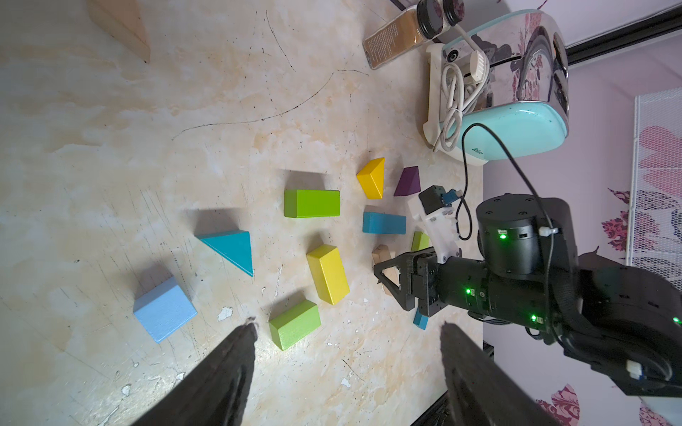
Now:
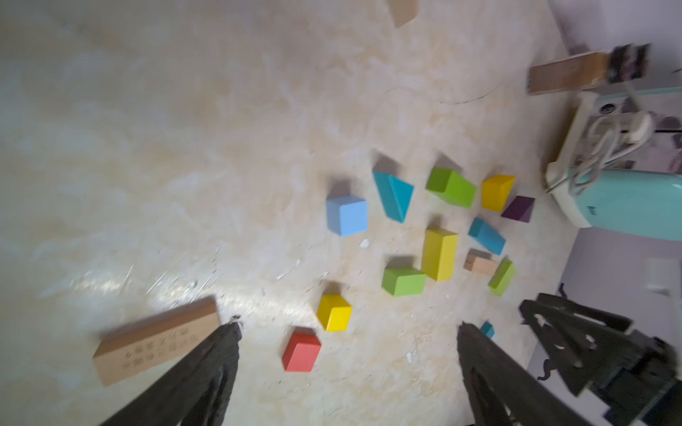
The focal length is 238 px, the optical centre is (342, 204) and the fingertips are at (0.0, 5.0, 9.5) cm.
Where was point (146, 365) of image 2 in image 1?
out of view
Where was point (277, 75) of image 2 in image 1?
out of view
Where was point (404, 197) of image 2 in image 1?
[237, 252]
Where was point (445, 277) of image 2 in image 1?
[345, 292]
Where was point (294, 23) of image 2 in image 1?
out of view
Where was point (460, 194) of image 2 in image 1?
[324, 205]
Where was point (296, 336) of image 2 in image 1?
out of view
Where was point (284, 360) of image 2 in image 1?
out of view
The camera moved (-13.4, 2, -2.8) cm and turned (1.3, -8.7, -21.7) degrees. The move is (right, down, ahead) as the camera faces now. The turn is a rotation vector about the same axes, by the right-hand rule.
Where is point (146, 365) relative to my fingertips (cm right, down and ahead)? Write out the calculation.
Same point in image 1: out of view, so can't triangulate
Depth ≈ 17.6 cm
Right of the camera ≈ -14.6 cm
Down from the camera ≈ 11.2 cm
Offset = (right, down, depth) - fingertips = (-14.6, 11.2, 17.6) - (0.0, 5.0, 9.5) = (-14.6, 6.2, 8.1) cm
Would closing now pinch that exact spot? no
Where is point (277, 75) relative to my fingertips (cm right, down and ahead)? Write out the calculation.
Same point in image 1: out of view, so can't triangulate
Depth ≈ 19.8 cm
Right of the camera ≈ -5.4 cm
Down from the camera ≈ -10.1 cm
Offset = (right, down, depth) - fingertips = (-5.4, -10.1, 19.8) - (0.0, 5.0, 9.5) = (-5.4, -15.1, 10.3) cm
Would closing now pinch that exact spot? no
